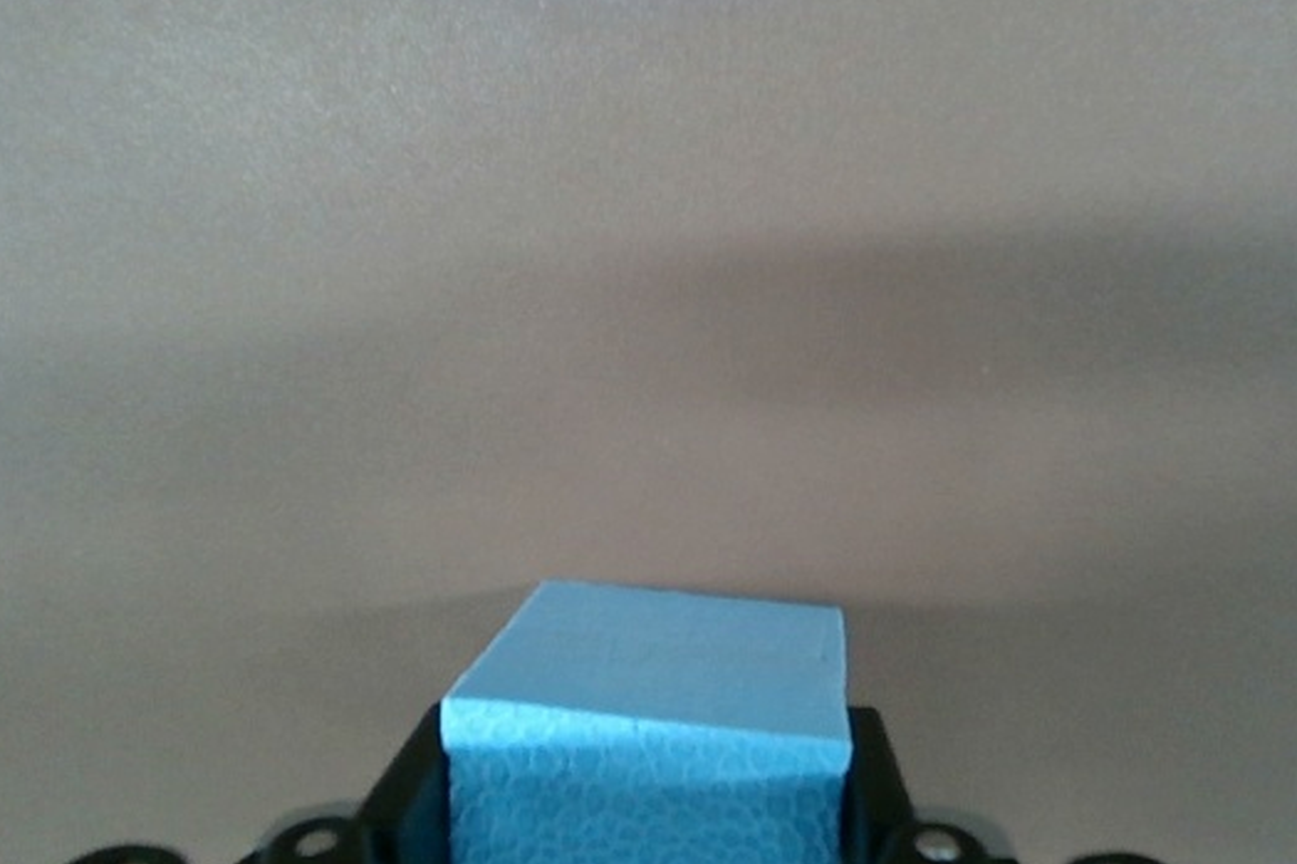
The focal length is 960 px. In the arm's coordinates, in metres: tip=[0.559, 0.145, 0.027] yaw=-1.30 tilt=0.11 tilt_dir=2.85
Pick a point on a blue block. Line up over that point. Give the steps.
Blue block: pixel (644, 823)
Spot straight below the gripper: (660, 753)
Offset right in the picture ≈ 0.002 m
Offset up in the picture ≈ 0.006 m (as if seen from straight overhead; perspective puts the point's pixel below the landing spot)
Picture right, in the arm's axes = (cos(yaw), sin(yaw)) = (cos(-1.30), sin(-1.30)) = (0.267, -0.964)
Picture up, in the arm's axes = (-sin(yaw), cos(yaw)) = (0.964, 0.267)
Move = offset right · picture right + offset up · picture up = 0.002 · (0.267, -0.964) + 0.006 · (0.964, 0.267) = (0.006, 0.000) m
New position = tip + move = (0.559, 0.145) + (0.006, 0.000) = (0.565, 0.145) m
Length of the move = √(0.006² + 0.000²) = 0.006 m
Lined up before the move (within 0.02 m)? 0.006 < 0.02, so yes
